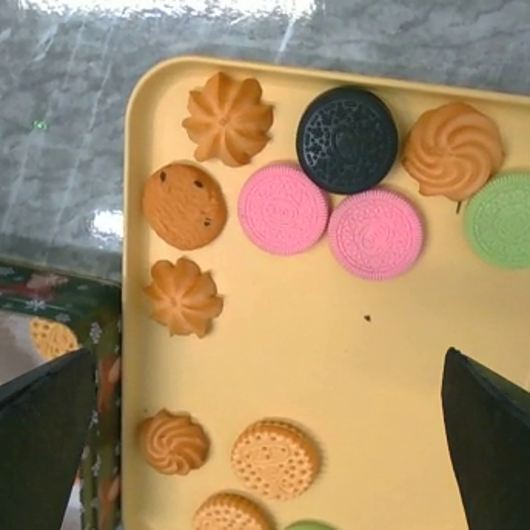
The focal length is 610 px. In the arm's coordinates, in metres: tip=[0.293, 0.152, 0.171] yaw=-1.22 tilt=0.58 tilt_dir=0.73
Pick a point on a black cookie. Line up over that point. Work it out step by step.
Black cookie: at (347, 131)
Going straight down, the gripper lands at: (352, 226)
Error right in the image ~ -0.003 m
Error up in the image ~ 0.044 m
Image right, in the arm's axes = (cos(yaw), sin(yaw)) = (cos(-1.22), sin(-1.22)) = (0.344, -0.939)
Image up, in the arm's axes = (-sin(yaw), cos(yaw)) = (0.939, 0.344)
Move = error right * image right + error up * image up = -0.003 * (0.344, -0.939) + 0.044 * (0.939, 0.344) = (0.040, 0.018) m
New position = tip + move = (0.293, 0.152) + (0.040, 0.018) = (0.333, 0.170) m
Length of the move = sqrt(0.040**2 + 0.018**2) = 0.044 m
Lined up to begin with (within 0.02 m)? 0.044 >= 0.02, so no
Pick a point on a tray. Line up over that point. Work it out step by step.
Tray: at (324, 348)
Going straight down, the gripper lands at: (352, 226)
Error right in the image ~ -0.014 m
Error up in the image ~ -0.067 m
Image right, in the arm's axes = (cos(yaw), sin(yaw)) = (cos(-1.22), sin(-1.22)) = (0.344, -0.939)
Image up, in the arm's axes = (-sin(yaw), cos(yaw)) = (0.939, 0.344)
Move = error right * image right + error up * image up = -0.014 * (0.344, -0.939) + (-0.067) * (0.939, 0.344) = (-0.068, -0.010) m
New position = tip + move = (0.293, 0.152) + (-0.068, -0.010) = (0.225, 0.142) m
Length of the move = sqrt((-0.068)**2 + (-0.010)**2) = 0.069 m
Lined up to begin with (within 0.02 m)? 0.069 >= 0.02, so no
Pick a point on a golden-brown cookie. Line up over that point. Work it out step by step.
Golden-brown cookie: at (184, 205)
Going straight down, the gripper lands at: (352, 226)
Error right in the image ~ -0.085 m
Error up in the image ~ 0.007 m
Image right, in the arm's axes = (cos(yaw), sin(yaw)) = (cos(-1.22), sin(-1.22)) = (0.344, -0.939)
Image up, in the arm's axes = (-sin(yaw), cos(yaw)) = (0.939, 0.344)
Move = error right * image right + error up * image up = -0.085 * (0.344, -0.939) + 0.007 * (0.939, 0.344) = (-0.023, 0.082) m
New position = tip + move = (0.293, 0.152) + (-0.023, 0.082) = (0.270, 0.234) m
Length of the move = sqrt((-0.023)**2 + 0.082**2) = 0.085 m
Lined up to begin with (within 0.02 m)? 0.085 >= 0.02, so no
